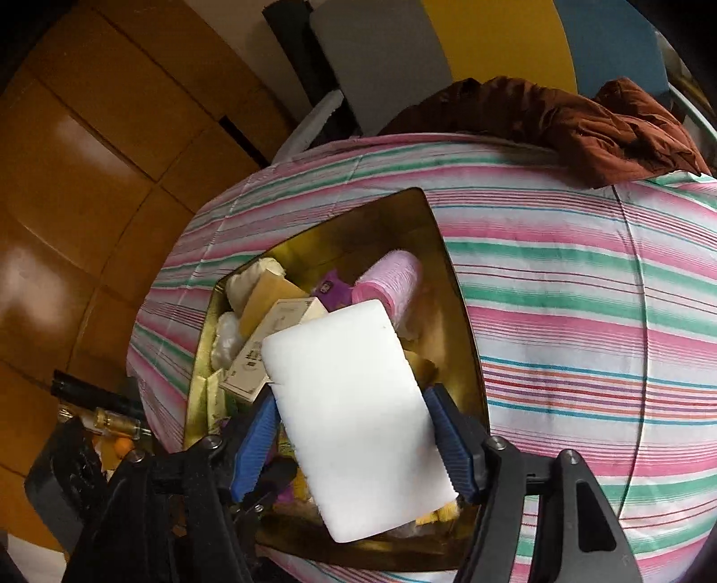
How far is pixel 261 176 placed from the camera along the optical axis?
1.837 ft

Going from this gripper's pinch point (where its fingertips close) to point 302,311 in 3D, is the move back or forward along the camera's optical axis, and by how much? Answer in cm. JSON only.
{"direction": "forward", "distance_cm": 8.5}

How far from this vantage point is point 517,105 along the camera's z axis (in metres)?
0.213

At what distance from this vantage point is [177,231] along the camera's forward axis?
0.809 metres

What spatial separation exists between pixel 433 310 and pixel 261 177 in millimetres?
534

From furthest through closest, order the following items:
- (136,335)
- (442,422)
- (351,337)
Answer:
(136,335), (351,337), (442,422)

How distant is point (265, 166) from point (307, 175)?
833 mm

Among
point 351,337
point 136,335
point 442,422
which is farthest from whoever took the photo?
point 136,335

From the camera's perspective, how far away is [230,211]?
559 mm

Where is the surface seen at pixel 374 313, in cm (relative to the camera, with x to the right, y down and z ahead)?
(1.0, 0.0, 12.0)

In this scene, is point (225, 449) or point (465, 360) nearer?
point (225, 449)

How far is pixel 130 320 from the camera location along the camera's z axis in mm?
679

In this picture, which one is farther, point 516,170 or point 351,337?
point 516,170

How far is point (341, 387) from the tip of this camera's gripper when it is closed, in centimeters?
2.4

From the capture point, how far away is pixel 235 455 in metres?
0.070

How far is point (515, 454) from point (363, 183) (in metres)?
0.360

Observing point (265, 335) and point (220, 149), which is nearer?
point (265, 335)

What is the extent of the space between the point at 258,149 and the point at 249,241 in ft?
2.941

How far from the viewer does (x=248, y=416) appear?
0.295 feet

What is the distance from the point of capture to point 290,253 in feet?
0.968

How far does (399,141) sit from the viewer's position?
1.171 feet

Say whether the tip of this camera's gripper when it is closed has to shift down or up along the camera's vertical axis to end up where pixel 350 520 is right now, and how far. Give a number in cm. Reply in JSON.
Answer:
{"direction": "down", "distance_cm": 4.7}

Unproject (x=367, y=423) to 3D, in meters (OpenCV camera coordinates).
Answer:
(0.006, 0.043, 0.101)

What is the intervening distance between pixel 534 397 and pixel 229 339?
298mm

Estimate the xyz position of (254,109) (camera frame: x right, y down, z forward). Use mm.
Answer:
(-451, -940, 961)

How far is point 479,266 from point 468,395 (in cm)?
10.9

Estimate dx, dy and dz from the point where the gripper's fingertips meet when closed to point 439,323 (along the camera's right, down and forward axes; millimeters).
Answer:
(69, -28, 84)
